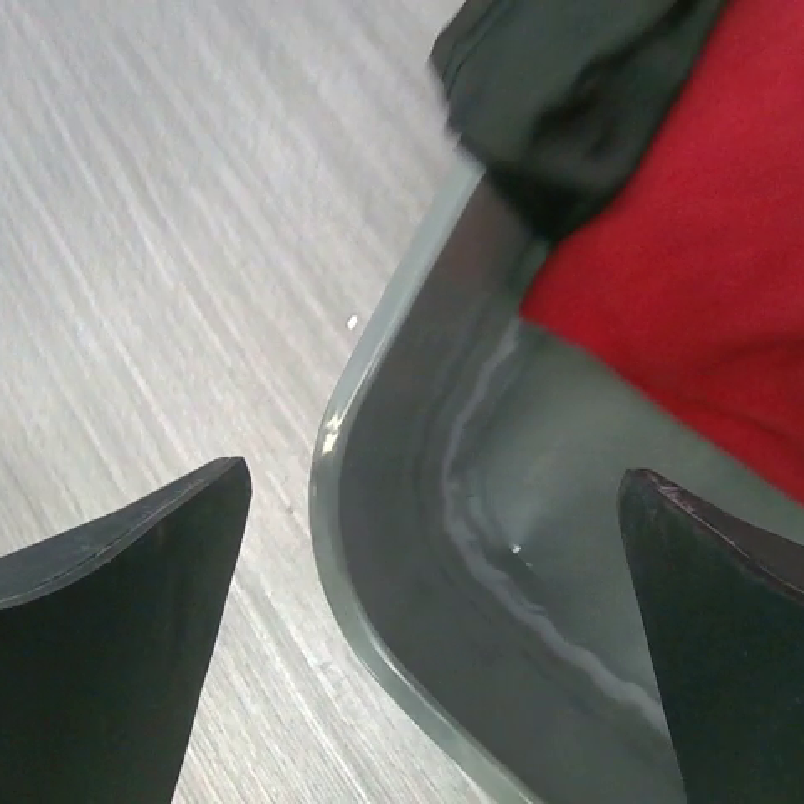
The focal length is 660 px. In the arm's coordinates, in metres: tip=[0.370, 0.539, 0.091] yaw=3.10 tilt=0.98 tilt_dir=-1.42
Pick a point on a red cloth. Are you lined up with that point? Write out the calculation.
Red cloth: pixel (776, 280)
Where the gripper would land if lowered straight down: (483, 472)
Offset right in the picture ≈ 0.079 m
Offset up in the picture ≈ 0.047 m
Picture right, in the arm's axes = (cos(yaw), sin(yaw)) = (cos(3.10), sin(3.10)) = (-0.999, 0.042)
Picture up, in the arm's axes = (-sin(yaw), cos(yaw)) = (-0.042, -0.999)
Move = offset right * picture right + offset up * picture up = 0.079 * (-0.999, 0.042) + 0.047 * (-0.042, -0.999) = (-0.081, -0.044) m
Goal = tip + move = (0.370, 0.539) + (-0.081, -0.044) = (0.289, 0.495) m
Distance to move = sqrt((-0.081)^2 + (-0.044)^2) = 0.092 m
Lined up (within 0.02 m)? 0.092 >= 0.02, so no
